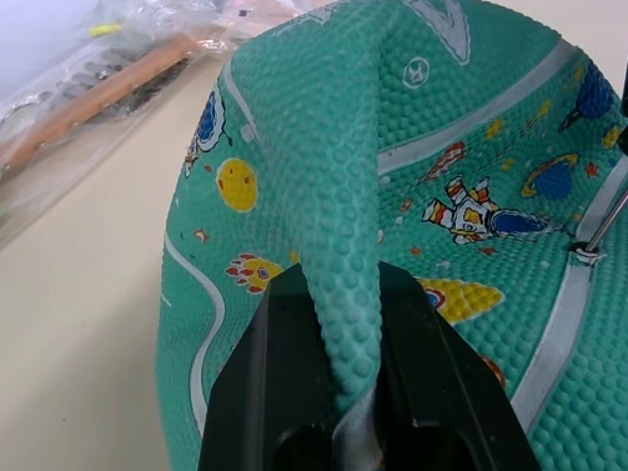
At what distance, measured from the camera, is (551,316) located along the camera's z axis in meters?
0.102

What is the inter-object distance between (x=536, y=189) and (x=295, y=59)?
9.0 cm

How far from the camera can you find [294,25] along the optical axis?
0.090 meters

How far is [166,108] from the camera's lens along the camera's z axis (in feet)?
1.421

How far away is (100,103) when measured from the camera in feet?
1.372

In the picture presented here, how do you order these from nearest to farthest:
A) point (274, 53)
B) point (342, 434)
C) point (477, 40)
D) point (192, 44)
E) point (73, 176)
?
point (342, 434) → point (274, 53) → point (477, 40) → point (73, 176) → point (192, 44)

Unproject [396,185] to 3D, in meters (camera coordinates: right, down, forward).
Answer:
(0.018, -0.011, 0.112)

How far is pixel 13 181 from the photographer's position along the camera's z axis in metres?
0.369

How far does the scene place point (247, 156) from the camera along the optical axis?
0.106m

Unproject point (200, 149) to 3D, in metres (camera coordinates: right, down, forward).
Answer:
(-0.028, -0.021, 0.120)

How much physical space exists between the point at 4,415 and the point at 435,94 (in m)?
0.236

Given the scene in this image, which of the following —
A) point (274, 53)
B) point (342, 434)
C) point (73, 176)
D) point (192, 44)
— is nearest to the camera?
point (342, 434)

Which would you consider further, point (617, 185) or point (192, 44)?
point (192, 44)

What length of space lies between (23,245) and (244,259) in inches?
10.48

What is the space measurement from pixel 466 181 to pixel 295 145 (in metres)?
0.070

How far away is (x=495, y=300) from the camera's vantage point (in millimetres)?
104

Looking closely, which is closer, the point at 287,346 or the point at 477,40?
the point at 287,346

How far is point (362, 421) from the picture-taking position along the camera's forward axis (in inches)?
2.43

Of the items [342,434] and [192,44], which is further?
[192,44]

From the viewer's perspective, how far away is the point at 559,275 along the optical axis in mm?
115

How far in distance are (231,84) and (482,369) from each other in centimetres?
7.0

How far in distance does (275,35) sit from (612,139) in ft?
0.350

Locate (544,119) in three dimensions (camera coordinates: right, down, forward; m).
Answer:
(0.061, -0.031, 0.134)
